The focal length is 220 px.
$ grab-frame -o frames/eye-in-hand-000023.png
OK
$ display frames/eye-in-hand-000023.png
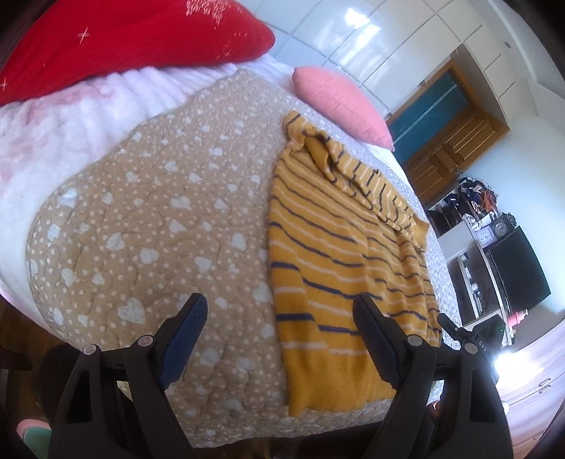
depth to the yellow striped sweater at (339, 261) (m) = 0.233
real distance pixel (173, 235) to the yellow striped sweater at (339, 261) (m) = 0.170
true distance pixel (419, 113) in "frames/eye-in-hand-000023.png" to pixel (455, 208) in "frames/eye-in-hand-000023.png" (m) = 1.630
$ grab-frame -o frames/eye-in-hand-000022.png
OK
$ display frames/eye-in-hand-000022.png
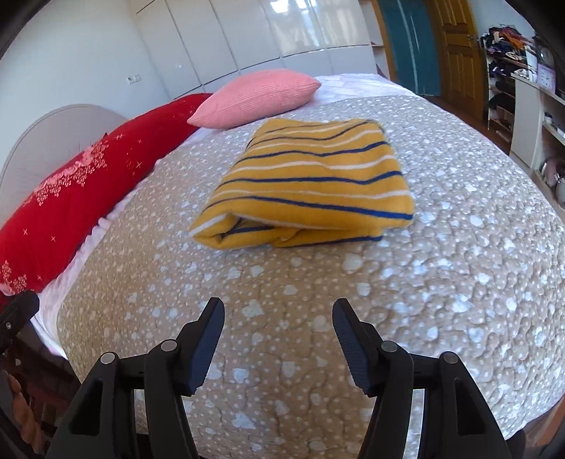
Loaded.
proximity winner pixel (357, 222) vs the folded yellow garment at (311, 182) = pixel (357, 222)
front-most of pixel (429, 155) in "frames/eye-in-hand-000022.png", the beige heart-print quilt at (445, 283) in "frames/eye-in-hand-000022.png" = beige heart-print quilt at (445, 283) in "frames/eye-in-hand-000022.png"
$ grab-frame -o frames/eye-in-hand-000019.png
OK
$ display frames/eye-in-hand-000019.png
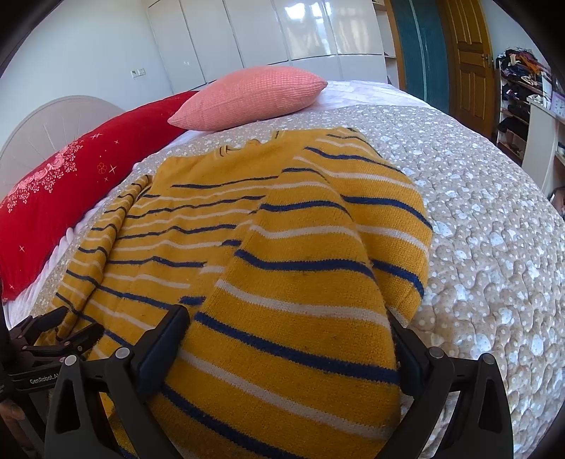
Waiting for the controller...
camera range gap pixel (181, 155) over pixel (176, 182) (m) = 0.132
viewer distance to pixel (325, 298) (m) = 0.089
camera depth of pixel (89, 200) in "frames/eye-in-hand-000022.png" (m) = 0.441
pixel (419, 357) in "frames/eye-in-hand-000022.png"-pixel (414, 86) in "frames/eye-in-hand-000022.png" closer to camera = pixel (419, 357) in "frames/eye-in-hand-000022.png"
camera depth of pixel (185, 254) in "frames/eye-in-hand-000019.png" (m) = 0.172
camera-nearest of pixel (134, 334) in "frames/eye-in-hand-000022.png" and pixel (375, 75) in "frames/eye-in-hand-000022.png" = pixel (134, 334) in "frames/eye-in-hand-000022.png"
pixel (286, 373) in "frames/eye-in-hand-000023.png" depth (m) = 0.138
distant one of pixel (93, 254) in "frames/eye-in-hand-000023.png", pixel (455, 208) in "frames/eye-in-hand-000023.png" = pixel (455, 208) in "frames/eye-in-hand-000023.png"
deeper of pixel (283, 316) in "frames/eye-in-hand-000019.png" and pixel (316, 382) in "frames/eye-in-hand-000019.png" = pixel (283, 316) in "frames/eye-in-hand-000019.png"
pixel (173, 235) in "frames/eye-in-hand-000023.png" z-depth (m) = 0.143
